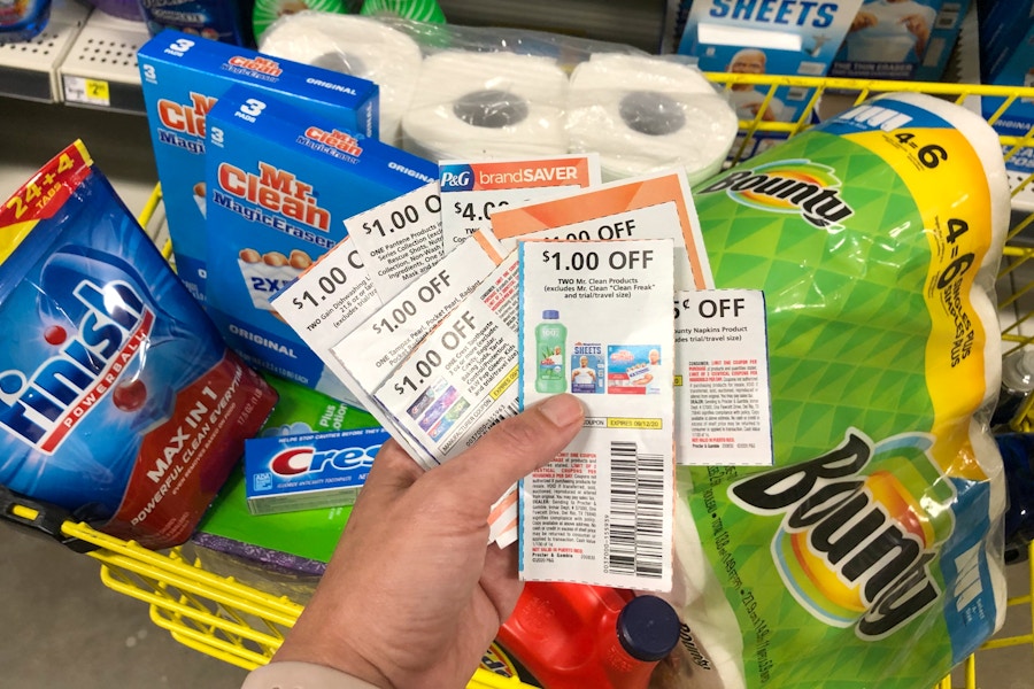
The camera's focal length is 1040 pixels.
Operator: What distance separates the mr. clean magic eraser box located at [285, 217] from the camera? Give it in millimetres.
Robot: 640 mm
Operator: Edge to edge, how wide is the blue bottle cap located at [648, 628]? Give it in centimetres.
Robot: 3.3 cm
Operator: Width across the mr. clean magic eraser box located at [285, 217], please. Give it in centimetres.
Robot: 13.8 cm
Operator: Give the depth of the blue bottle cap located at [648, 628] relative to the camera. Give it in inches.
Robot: 20.2 in
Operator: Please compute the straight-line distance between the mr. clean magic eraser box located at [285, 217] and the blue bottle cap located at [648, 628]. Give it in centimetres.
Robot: 32.7 cm
